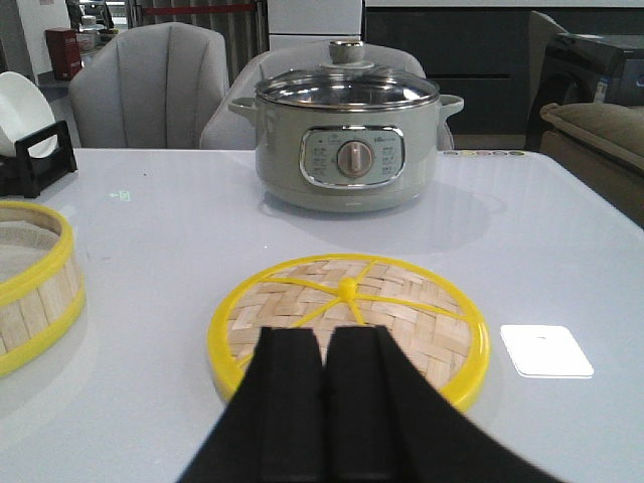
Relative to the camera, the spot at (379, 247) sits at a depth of 0.55 m.
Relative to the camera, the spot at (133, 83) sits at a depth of 1.47 m.
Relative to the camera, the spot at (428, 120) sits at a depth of 0.60 m.
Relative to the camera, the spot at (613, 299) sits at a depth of 0.46 m.
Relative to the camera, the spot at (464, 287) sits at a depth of 0.48 m.
